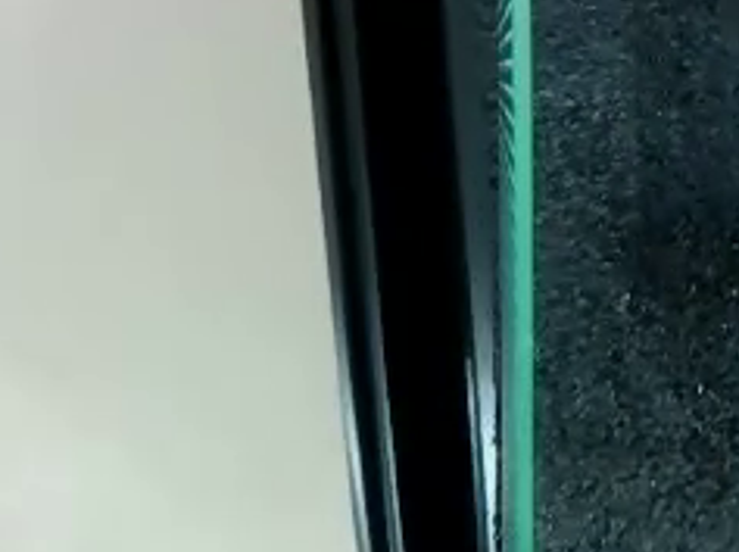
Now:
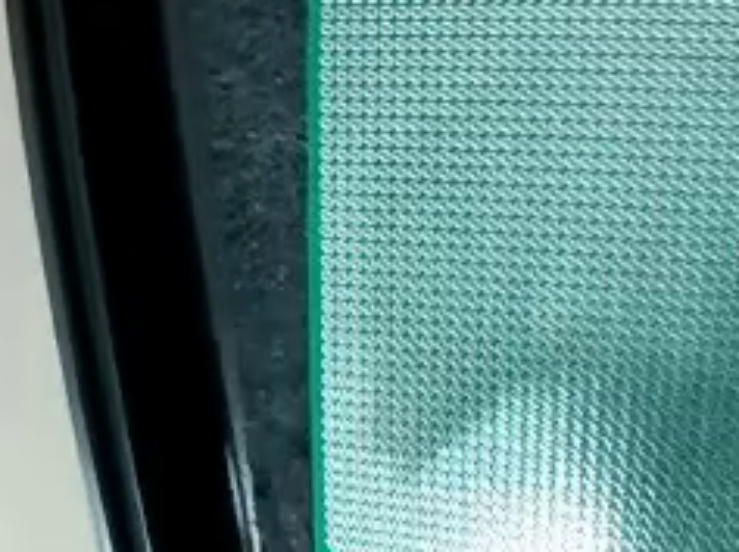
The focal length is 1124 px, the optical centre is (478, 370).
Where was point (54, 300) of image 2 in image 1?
[329, 232]
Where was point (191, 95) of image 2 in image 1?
[464, 54]
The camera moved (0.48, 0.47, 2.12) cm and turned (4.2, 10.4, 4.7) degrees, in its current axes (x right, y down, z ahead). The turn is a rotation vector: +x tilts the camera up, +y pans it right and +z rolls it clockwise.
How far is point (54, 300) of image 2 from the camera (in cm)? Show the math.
Same point in image 1: (329, 232)
Lens distortion: too large to triangulate
Depth ≈ 18.0 cm
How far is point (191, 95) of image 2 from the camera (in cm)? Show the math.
Same point in image 1: (464, 54)
Lens distortion: too large to triangulate
Depth ≈ 18.7 cm
